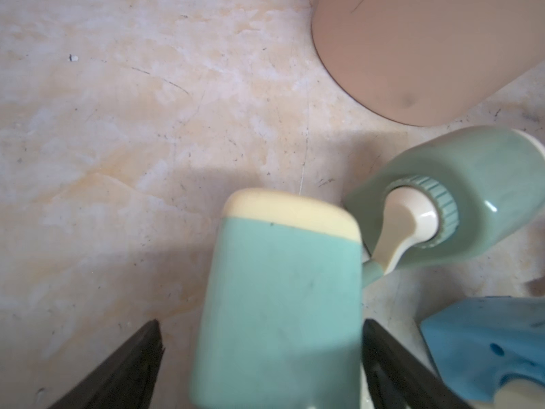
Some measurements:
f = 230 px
[request] Need to know the nearer one: the teal sharpener at (280, 293) or the point at (326, 142). Answer in a sentence.
[reply] The teal sharpener at (280, 293) and the point at (326, 142) differ in depth, and the closer of them is the teal sharpener at (280, 293).
[request] Is the point at (222, 123) or is the point at (425, 129) the farther one from the camera? Answer in a sentence.
[reply] Of the point at (222, 123) and the point at (425, 129), the one farther from the camera is the point at (425, 129).
[request] Camera distance of the point at (110, 209)? Roughly is fine. Tell me briefly.
[reply] The point at (110, 209) is at a depth of 0.14 m.
[request] Next: the point at (279, 215) or the point at (63, 172), which is closer to the camera? Answer in a sentence.
[reply] The point at (279, 215) and the point at (63, 172) differ in depth, and the closer of them is the point at (279, 215).
[request] How far off is the point at (270, 378) from whoever took this picture? Roughly is fine. Answer in a sentence.
[reply] Seen from the camera, the point at (270, 378) lies at a depth of 0.07 m.
[request] How far does the teal sharpener at (280, 293) sit from the point at (425, 129)? Roughly is fine. Answer in a sentence.
[reply] distance from the point at (425, 129) to the teal sharpener at (280, 293) is roughly 0.24 m
[request] Say how far the point at (279, 215) is from the point at (110, 209). Roughly is fine. Answer in a sentence.
[reply] The 3D distance between the point at (279, 215) and the point at (110, 209) comes to 0.12 m.
[request] how far is the point at (63, 172) from the point at (222, 123) in real life
Roughly is fine. Answer in a sentence.
[reply] The segment joining the point at (222, 123) and the point at (63, 172) has a length of 0.11 m.
